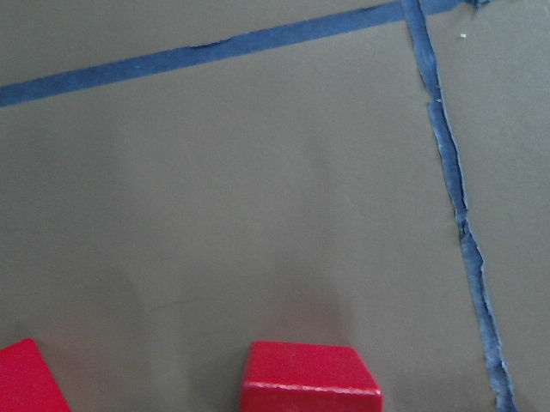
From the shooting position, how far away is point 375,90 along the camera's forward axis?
192 mm

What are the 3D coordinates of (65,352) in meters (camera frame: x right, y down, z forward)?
(-0.098, 0.067, 0.187)

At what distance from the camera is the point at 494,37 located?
0.635 feet

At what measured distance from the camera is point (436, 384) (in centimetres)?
18.6

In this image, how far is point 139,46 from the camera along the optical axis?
0.193 m

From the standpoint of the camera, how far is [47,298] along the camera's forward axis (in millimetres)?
188

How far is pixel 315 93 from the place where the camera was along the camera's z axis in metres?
0.192

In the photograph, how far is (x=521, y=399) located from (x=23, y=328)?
23.6cm

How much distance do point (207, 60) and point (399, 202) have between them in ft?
0.375

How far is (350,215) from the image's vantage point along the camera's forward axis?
0.189 metres

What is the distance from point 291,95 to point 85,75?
100 millimetres

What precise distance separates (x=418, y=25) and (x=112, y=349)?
0.699 ft

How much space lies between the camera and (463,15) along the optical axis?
19.4 cm

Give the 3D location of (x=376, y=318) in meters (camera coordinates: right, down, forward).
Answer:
(0.048, 0.051, 0.187)

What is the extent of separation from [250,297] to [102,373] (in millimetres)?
77

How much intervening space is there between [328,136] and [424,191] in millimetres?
52

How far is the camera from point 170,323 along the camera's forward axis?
0.614 feet

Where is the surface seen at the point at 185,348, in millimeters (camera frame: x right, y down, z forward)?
(-42, 65, 187)
